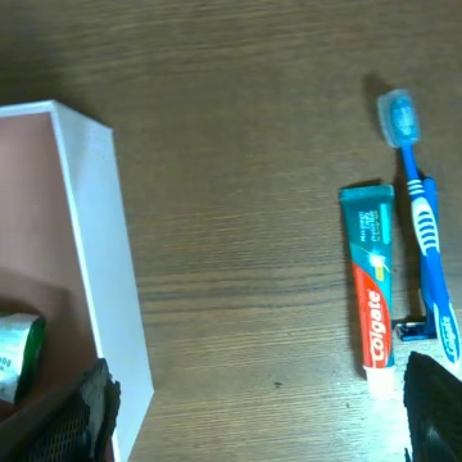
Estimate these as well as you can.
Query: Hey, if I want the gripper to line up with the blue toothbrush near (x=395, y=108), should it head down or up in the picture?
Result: Up
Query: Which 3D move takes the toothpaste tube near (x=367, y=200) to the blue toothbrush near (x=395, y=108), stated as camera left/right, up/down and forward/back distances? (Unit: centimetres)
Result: 1.3 centimeters to the right / 5.8 centimeters up / 1.8 centimeters back
